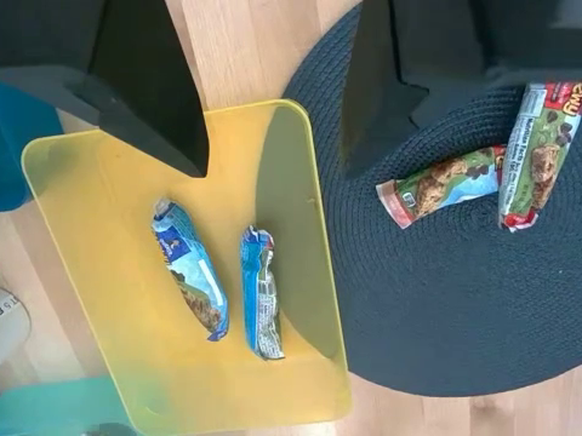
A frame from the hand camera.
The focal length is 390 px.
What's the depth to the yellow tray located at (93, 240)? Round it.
31 cm

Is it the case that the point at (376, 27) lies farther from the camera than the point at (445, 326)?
no

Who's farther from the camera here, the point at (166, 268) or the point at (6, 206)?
the point at (166, 268)

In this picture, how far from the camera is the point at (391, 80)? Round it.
6 cm

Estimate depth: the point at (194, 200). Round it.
33 cm

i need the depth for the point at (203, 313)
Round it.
34 cm

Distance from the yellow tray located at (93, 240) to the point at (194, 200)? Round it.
8 cm

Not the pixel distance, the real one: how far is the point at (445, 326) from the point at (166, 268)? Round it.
26 cm

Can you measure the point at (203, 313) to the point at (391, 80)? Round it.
31 cm

